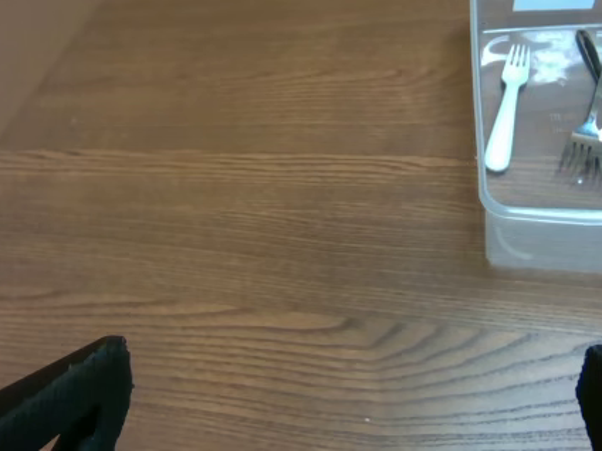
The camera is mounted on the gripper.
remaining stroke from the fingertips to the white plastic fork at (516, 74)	40 centimetres
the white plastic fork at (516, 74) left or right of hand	right
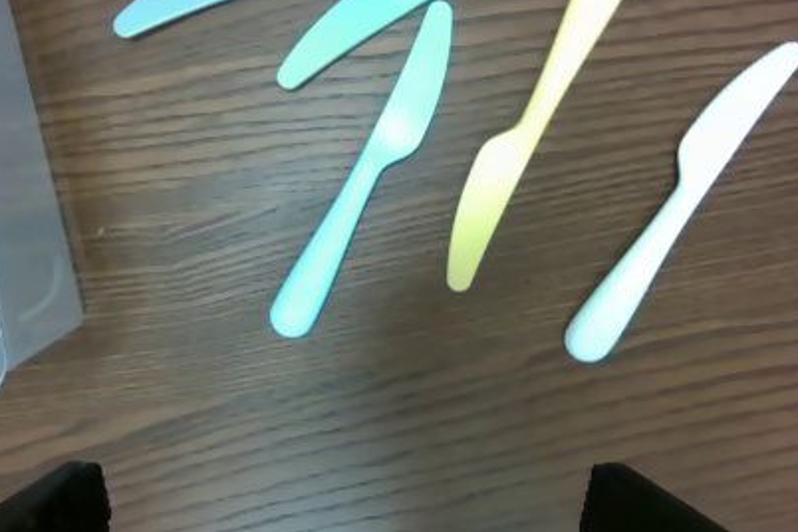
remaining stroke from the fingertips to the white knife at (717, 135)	22 centimetres
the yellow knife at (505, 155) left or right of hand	right
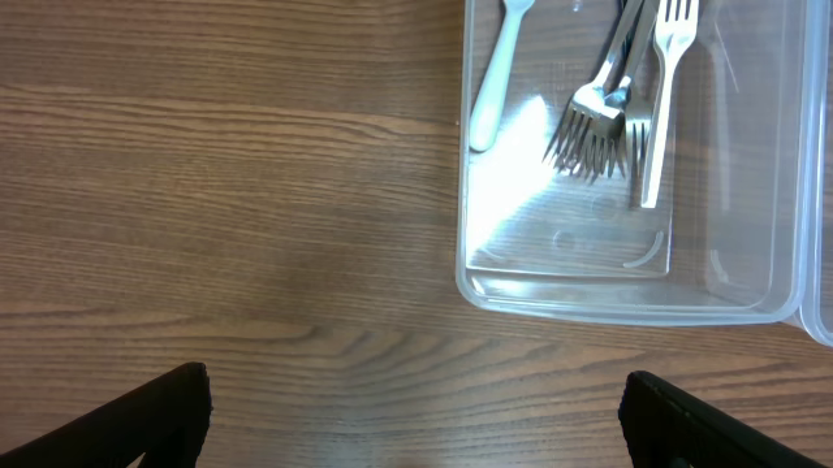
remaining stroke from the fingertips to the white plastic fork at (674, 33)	27 centimetres
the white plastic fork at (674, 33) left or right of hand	right
